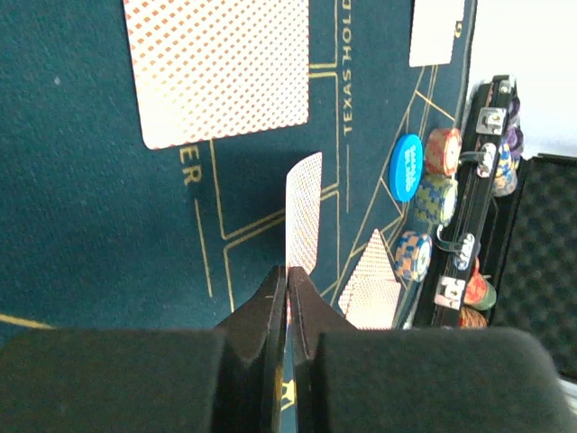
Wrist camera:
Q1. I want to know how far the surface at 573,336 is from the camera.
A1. 50.1 centimeters from the camera.

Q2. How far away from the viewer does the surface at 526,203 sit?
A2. The depth is 56.1 centimeters.

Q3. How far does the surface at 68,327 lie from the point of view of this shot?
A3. Approximately 11.4 centimeters.

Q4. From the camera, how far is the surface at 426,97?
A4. Maybe 30.5 centimeters.

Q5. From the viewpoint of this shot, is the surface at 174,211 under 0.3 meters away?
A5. yep

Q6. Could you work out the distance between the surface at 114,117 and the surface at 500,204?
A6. ~56.0 centimeters

